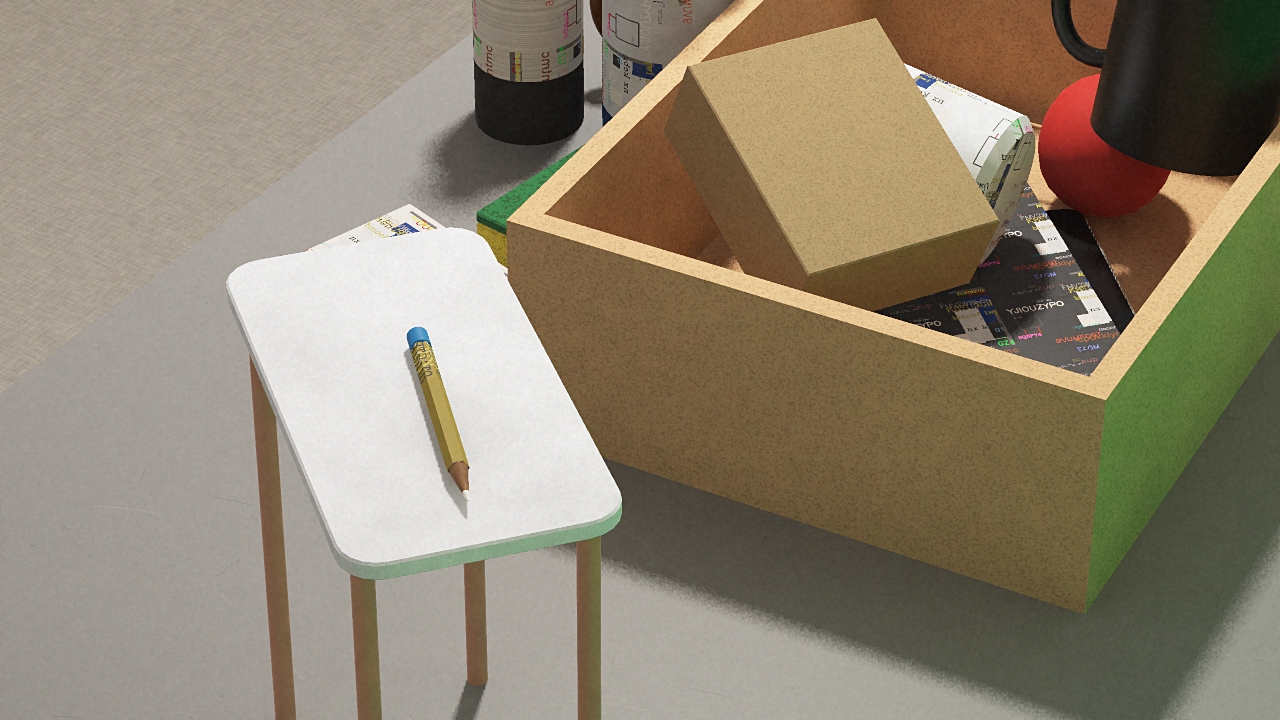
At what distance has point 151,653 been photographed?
5.240 ft

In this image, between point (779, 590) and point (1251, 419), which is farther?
point (1251, 419)

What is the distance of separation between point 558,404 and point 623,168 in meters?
0.389

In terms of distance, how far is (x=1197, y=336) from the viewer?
166.4cm

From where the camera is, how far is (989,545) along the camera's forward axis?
5.343ft

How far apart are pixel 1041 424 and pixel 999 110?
0.782 feet

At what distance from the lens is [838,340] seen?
5.277ft

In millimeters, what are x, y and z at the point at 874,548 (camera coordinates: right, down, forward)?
(109, 88, 1661)

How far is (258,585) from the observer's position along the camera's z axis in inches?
64.45

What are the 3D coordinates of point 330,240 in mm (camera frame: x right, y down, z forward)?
(-158, -61, 1825)

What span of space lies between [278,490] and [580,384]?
250mm

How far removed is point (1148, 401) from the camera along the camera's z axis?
63.70 inches

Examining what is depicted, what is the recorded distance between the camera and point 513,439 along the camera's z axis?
1.348 meters

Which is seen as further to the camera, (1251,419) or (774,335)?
(1251,419)

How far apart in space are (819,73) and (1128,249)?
25.0 centimetres

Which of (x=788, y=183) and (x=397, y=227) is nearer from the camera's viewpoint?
(x=788, y=183)

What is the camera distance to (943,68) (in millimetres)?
1986
